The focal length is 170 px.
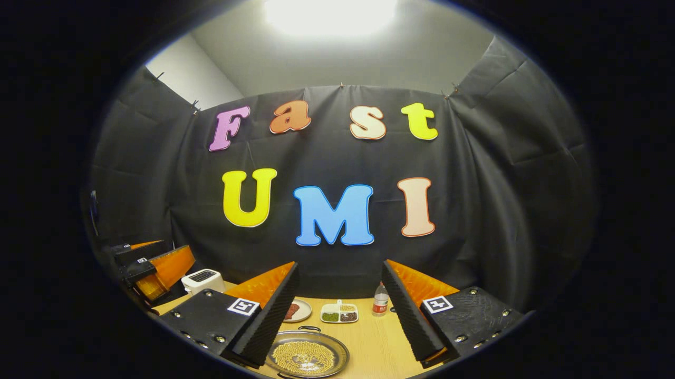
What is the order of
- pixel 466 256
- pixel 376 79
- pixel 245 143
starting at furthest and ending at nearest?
pixel 376 79, pixel 245 143, pixel 466 256

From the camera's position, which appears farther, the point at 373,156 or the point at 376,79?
the point at 376,79

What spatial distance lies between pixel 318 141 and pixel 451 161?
2.315 ft

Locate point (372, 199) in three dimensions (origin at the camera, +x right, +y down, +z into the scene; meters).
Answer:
(0.150, 0.029, 0.741)

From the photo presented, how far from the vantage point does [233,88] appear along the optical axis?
5.869ft

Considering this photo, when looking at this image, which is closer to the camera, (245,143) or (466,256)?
(466,256)

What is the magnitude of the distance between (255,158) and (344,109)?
56.5 cm

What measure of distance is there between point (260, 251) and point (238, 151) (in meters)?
0.606

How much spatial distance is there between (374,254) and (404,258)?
0.476 feet

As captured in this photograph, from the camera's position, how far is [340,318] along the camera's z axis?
0.508 meters

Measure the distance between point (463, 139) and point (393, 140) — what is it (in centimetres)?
44.5

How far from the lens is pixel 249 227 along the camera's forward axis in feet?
2.391

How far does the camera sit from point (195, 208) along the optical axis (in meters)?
0.707

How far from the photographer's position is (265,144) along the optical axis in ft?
2.609

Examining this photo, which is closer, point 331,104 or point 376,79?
point 331,104

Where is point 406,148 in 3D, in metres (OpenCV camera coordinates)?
(0.338, -0.255, 0.773)

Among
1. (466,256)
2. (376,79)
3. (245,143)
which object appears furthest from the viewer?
(376,79)

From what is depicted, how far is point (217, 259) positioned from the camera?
694mm

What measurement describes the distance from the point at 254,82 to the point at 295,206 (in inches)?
98.52

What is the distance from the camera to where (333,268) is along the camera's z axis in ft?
2.320

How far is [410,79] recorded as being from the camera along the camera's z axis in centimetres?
169.2

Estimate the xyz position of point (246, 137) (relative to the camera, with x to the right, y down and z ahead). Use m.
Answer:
(-0.518, -0.357, 0.802)

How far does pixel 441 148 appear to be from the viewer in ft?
2.501
